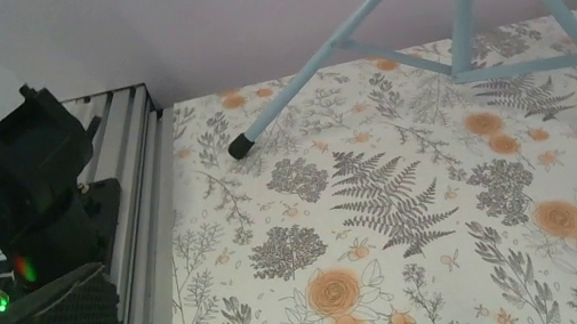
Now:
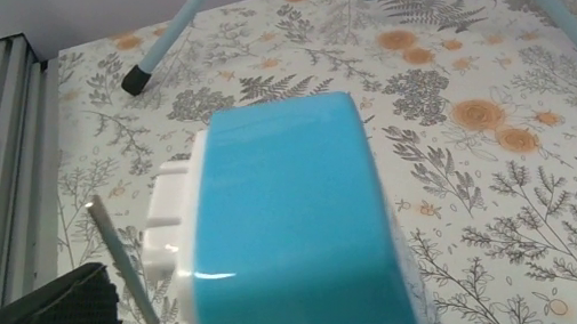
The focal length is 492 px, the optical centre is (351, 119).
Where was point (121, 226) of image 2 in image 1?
[226, 295]
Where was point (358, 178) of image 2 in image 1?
moved
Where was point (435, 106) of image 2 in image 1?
[518, 204]
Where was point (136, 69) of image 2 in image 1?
[242, 136]
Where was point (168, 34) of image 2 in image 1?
[274, 106]
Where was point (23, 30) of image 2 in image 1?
[144, 80]
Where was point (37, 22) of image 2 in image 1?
[154, 74]
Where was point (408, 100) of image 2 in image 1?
[492, 194]
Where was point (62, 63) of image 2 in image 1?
[176, 117]
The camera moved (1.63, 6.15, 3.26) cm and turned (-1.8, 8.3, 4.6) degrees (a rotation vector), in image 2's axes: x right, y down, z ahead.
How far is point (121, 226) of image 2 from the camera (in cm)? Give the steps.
In image 1: (226, 295)
Lens distortion: small
Without the rotation = (226, 295) rotated by (1.8, -8.3, -4.6) degrees = (163, 298)
Parallax in y = 298 − 226 = 72 px
Pixels from centre = 298 − 119 = 179 px
Depth = (focal length × move down − pixels from centre × move ahead) / parallax = (492 × 6.15 − 179 × 3.26) / 72 = (3025.8 − 583.54) / 72 = 2442.26 / 72 = 33.9 cm
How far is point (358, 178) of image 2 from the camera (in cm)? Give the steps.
In image 1: it moved, so can't triangulate
Depth by eye ≈ 6.6 cm
